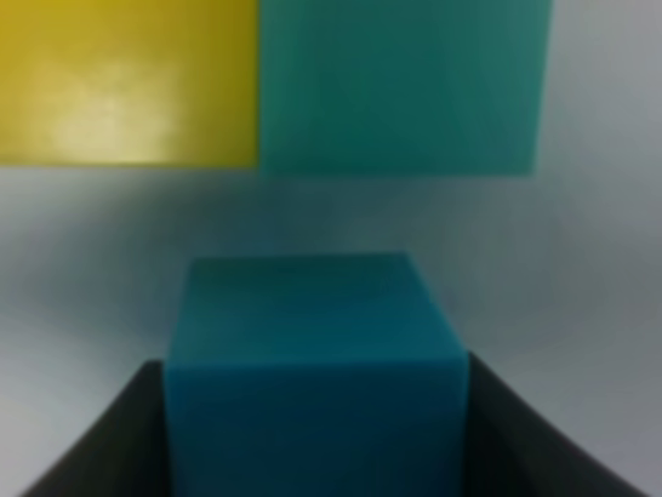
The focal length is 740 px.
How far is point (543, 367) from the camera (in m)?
0.156
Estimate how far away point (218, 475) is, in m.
0.107
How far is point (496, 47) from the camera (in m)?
0.099
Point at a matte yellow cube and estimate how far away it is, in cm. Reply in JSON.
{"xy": [106, 29], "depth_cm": 9.7}
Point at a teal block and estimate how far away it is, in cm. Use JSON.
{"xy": [404, 23], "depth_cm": 9.7}
